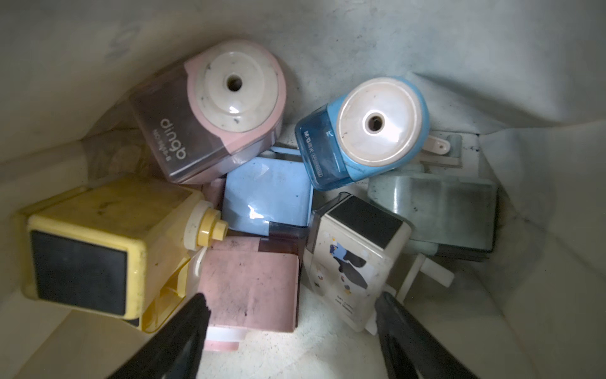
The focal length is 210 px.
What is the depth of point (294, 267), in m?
0.15
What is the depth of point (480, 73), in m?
0.11
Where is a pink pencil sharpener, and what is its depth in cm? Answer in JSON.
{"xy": [209, 109], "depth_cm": 12.3}
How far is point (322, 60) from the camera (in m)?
0.14
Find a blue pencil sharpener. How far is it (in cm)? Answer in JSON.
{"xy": [367, 132], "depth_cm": 13.1}
